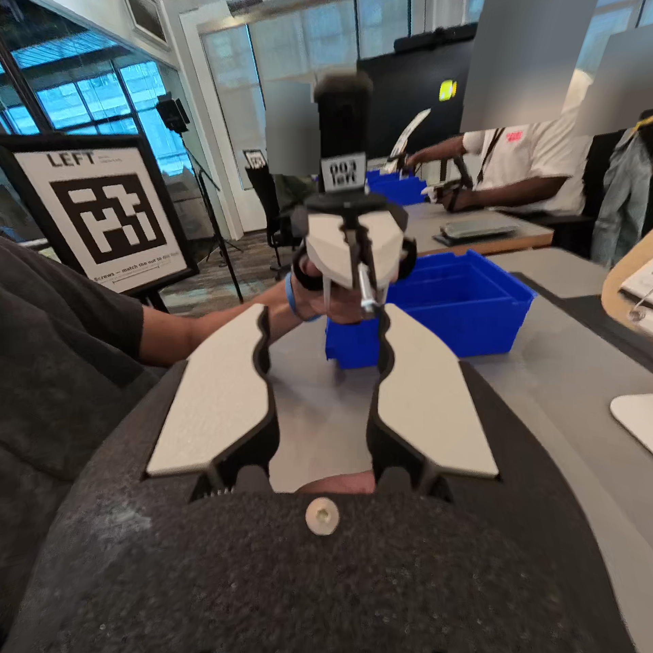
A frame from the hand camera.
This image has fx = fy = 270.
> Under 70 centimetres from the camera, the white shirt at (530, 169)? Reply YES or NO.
NO
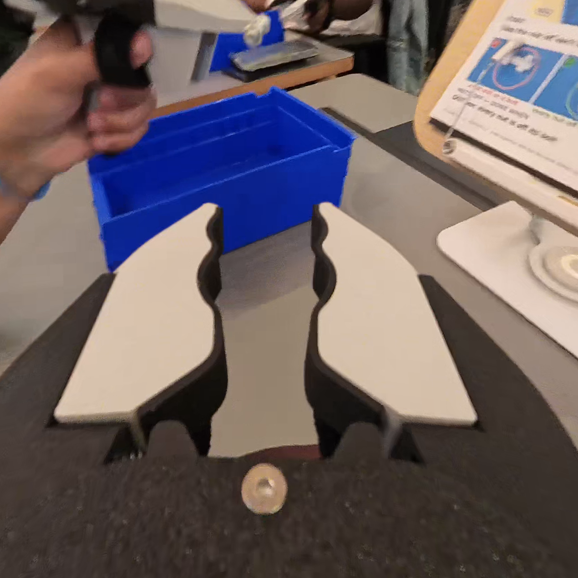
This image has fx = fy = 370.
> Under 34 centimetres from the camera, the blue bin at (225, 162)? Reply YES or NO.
NO
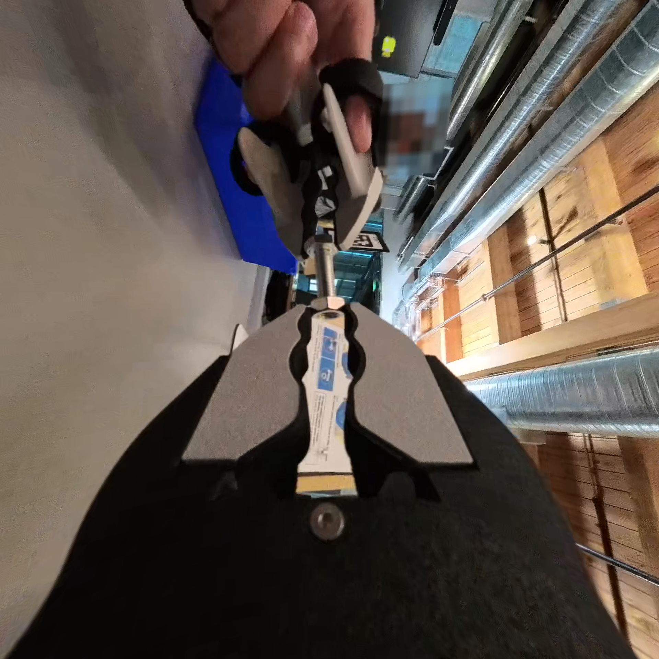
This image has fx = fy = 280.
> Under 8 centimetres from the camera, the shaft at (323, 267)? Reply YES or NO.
NO
